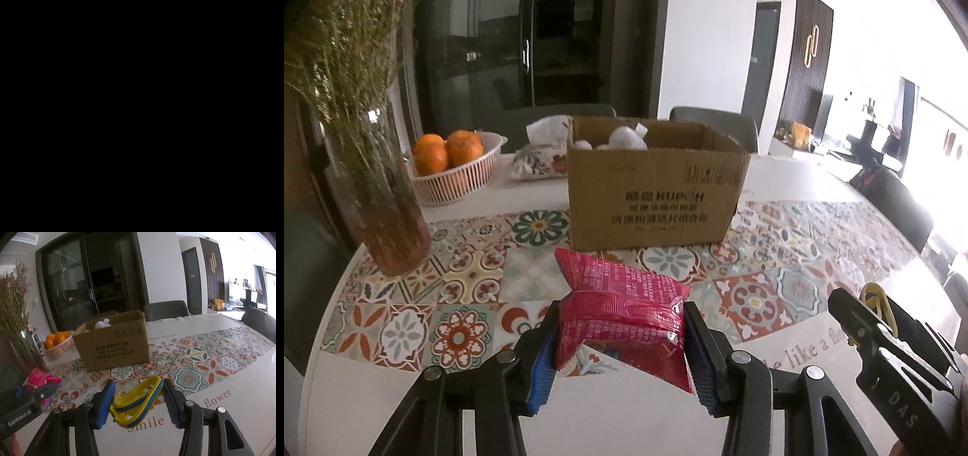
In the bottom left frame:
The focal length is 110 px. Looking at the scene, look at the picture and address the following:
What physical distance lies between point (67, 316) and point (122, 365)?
1.618m

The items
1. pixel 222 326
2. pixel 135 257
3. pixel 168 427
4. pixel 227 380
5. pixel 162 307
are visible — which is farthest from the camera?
pixel 135 257

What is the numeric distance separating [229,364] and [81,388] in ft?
1.681

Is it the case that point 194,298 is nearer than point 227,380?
No

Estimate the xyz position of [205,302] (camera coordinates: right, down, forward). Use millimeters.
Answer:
(1739, -1101, 2443)

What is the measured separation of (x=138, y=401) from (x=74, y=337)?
1.023 feet

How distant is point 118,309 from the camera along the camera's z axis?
1.716m

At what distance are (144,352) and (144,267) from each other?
4.529ft

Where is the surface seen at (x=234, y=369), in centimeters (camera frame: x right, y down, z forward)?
(31.7, 7.8, 26.9)

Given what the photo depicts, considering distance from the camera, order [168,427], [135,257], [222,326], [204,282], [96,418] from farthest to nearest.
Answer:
[204,282] > [135,257] > [222,326] > [168,427] > [96,418]

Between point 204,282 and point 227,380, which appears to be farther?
point 204,282

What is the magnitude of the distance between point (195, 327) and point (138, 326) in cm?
41.9

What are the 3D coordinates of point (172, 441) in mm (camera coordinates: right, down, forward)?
(67, 188, 153)

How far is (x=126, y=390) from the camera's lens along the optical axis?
29.5cm

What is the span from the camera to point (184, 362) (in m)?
0.353

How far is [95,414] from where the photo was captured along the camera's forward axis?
0.063 meters

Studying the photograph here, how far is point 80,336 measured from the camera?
31.5cm

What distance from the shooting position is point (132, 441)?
6.56 inches

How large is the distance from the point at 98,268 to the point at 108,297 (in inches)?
20.03

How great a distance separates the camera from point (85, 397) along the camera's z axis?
28.3cm

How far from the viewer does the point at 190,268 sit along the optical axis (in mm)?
2486

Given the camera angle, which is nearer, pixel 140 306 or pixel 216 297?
pixel 140 306

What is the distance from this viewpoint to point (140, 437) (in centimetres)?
17.3
